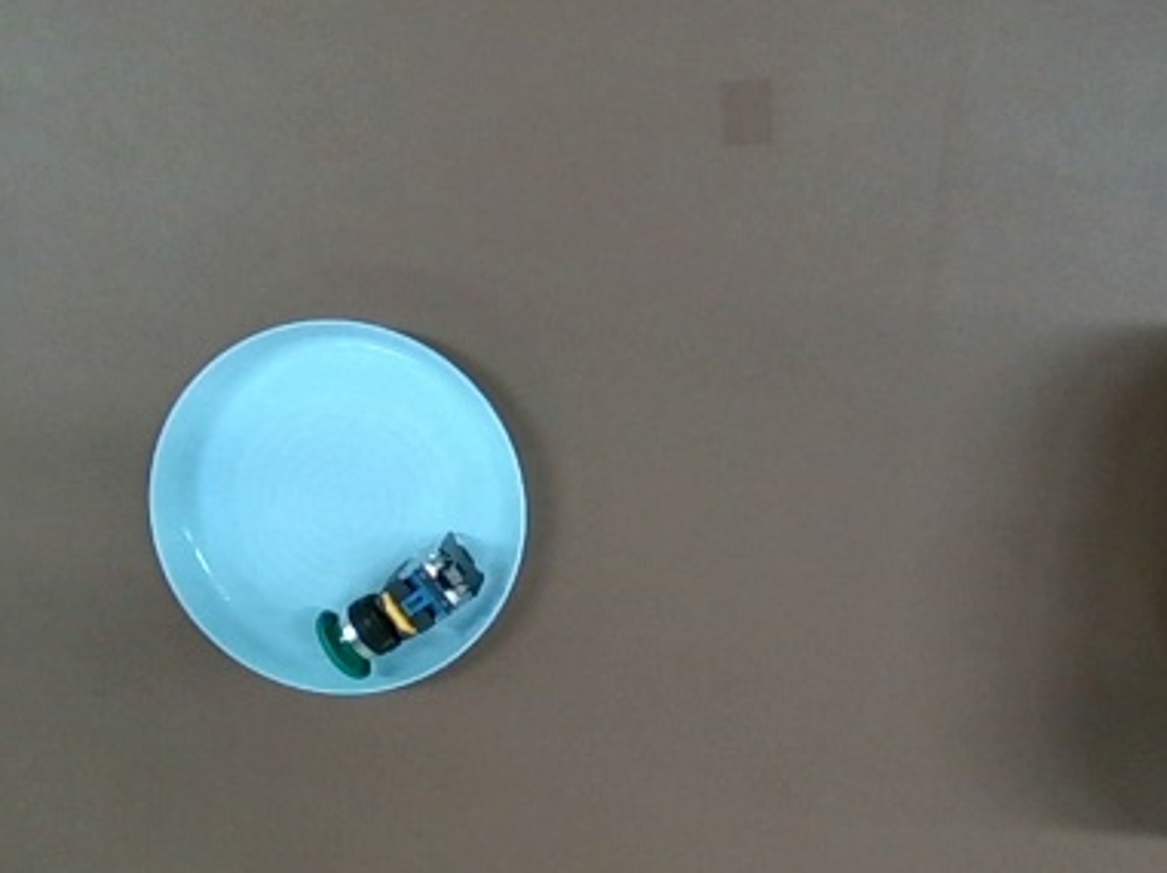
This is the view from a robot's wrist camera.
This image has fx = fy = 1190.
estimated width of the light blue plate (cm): 18.8
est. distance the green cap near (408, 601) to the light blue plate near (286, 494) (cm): 8.8
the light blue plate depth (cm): 60.0
